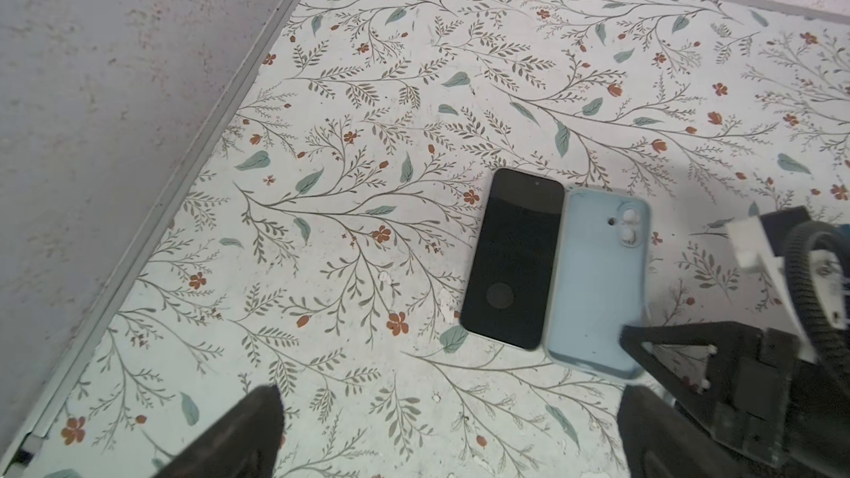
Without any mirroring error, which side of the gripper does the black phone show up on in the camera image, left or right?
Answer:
right
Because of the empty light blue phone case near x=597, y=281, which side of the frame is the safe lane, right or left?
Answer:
left
